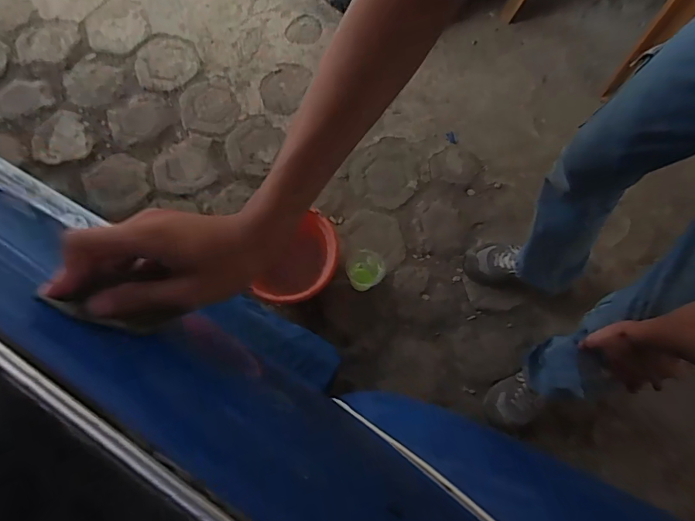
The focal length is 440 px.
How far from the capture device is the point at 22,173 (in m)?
1.02

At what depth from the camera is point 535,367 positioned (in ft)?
3.22

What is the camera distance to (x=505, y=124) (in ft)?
4.26

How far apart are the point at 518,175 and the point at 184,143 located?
3.120 ft

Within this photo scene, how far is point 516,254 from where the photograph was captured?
1100 millimetres

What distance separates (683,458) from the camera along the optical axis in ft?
3.60

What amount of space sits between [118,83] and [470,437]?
52.24 inches

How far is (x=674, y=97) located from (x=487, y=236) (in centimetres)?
65.1

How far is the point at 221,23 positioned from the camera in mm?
1343

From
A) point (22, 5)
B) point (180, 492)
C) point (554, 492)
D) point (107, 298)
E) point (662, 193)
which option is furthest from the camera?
point (22, 5)

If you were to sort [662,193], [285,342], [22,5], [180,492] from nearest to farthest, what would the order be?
1. [180,492]
2. [285,342]
3. [662,193]
4. [22,5]

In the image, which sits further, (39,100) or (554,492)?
(39,100)

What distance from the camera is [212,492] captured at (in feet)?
0.69

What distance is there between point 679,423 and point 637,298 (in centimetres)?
78.0

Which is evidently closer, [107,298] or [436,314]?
[107,298]

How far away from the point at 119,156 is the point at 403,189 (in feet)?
2.62

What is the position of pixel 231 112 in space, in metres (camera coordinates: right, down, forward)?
(-0.340, -0.433, 1.282)

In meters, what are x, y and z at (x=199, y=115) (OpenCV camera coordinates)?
(-0.430, -0.421, 1.271)

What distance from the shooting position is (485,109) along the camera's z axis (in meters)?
1.29

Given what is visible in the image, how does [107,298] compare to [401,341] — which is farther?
[401,341]

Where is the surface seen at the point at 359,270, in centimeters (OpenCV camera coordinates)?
(3.1, 2.5, 113.3)

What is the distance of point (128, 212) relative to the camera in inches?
46.04

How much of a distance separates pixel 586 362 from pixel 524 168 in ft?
2.37
